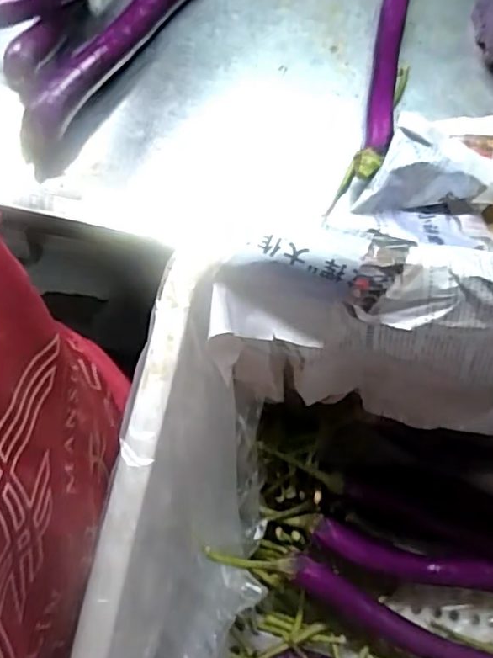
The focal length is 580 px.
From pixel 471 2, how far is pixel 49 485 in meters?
0.558

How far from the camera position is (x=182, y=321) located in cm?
36.4

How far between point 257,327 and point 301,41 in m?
0.312

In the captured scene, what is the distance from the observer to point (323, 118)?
1.715 feet

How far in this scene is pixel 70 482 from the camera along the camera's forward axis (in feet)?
0.994

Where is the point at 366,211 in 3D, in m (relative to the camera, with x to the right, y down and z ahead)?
(0.099, -0.095, 0.471)

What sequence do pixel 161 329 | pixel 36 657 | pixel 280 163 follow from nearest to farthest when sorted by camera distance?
pixel 36 657
pixel 161 329
pixel 280 163

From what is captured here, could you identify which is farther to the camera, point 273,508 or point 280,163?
point 273,508

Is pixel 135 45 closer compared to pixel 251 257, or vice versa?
pixel 251 257

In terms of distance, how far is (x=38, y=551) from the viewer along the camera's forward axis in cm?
26.2

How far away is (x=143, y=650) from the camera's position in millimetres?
344

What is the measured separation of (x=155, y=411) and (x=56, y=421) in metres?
0.068

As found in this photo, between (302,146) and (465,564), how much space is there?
16.85 inches

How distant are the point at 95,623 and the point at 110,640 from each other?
0.51 inches

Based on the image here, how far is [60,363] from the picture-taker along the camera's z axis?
300 mm

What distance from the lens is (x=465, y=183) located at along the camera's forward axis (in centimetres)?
45.4

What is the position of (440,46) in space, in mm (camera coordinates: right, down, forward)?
(183, -265, 540)

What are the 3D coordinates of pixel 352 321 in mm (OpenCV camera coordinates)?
(79, -5, 423)

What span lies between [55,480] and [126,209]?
10.27 inches

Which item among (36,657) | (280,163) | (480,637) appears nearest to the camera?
(36,657)

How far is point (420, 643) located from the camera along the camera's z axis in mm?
540

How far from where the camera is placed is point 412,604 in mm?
582

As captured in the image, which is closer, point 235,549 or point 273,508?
point 235,549
